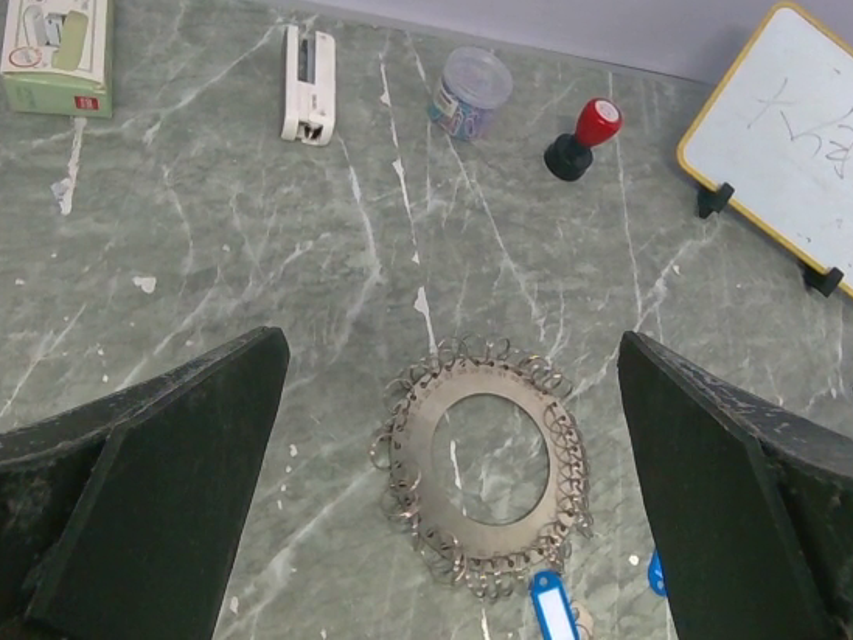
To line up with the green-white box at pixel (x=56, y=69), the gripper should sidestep left.
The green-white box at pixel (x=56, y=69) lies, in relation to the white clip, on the left side of it in the image.
